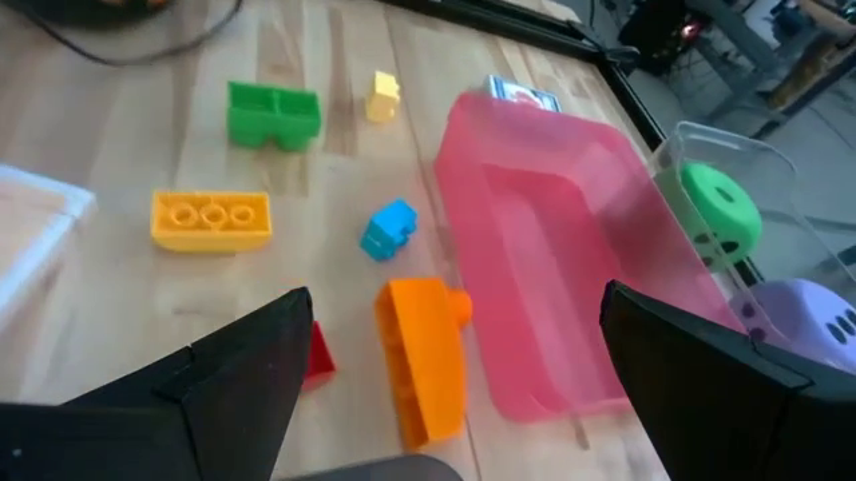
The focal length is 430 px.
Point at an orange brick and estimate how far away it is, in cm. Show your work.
Position in the image: (421, 353)
Opposite edges: (417, 279), (449, 437)
Apparent span = √((449 − 417)² + (437 − 279)²) = 161 px
Actual span ≈ 9.2 cm
Distance from the camera = focal length × actual span / apparent span = 430 × 9.2 / 161 = 24.6 cm
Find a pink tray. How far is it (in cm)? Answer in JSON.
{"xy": [562, 254], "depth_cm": 38.3}
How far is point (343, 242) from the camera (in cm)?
30.5
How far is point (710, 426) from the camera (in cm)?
7.6
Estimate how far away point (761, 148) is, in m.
0.425
